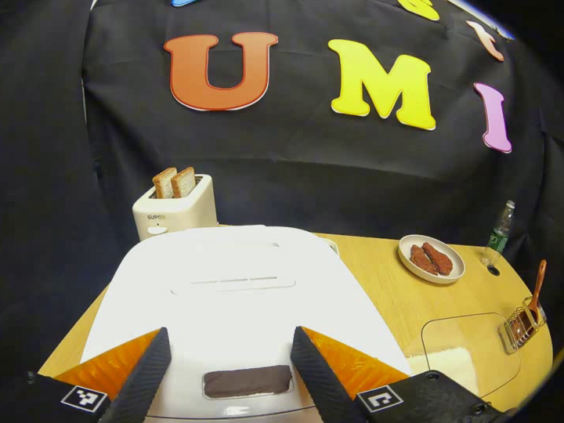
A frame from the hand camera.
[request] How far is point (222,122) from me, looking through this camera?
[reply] approximately 60.8 cm
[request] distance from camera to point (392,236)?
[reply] approximately 75.4 cm
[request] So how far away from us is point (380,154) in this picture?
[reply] approximately 65.8 cm
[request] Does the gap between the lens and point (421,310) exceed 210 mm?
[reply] yes
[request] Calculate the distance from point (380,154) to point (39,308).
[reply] approximately 110.6 cm
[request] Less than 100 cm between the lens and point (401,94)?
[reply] yes
